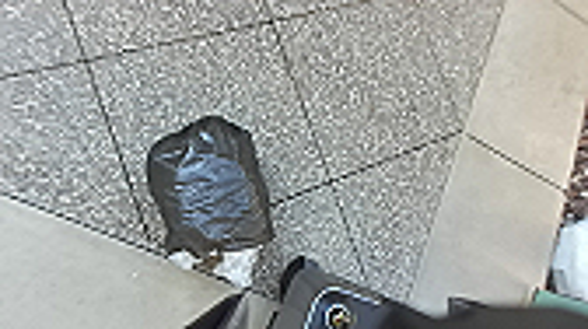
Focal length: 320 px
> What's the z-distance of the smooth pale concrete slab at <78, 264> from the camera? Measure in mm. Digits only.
821
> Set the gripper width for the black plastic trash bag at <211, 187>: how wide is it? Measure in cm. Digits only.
23.2
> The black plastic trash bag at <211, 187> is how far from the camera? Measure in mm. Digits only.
700
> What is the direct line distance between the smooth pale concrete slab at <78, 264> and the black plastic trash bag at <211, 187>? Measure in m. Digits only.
0.447
